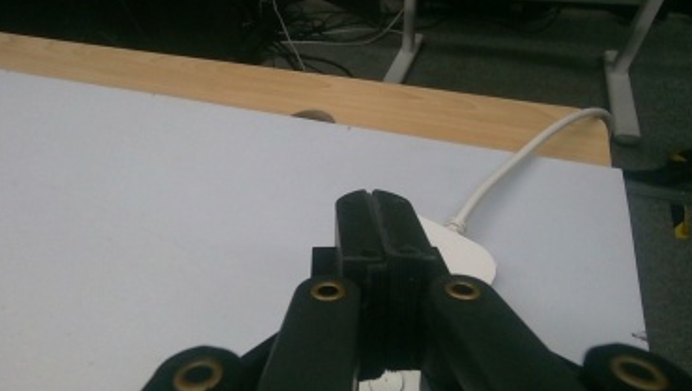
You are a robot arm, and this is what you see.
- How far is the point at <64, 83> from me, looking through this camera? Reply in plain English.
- Its depth is about 16.5 inches.
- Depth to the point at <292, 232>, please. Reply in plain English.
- The camera is 10.6 inches from the point at <292, 232>.
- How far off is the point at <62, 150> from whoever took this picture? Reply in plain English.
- About 13.4 inches from the camera.
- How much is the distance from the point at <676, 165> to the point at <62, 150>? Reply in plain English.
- approx 53.2 inches
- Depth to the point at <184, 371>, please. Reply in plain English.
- That's 2.2 inches.
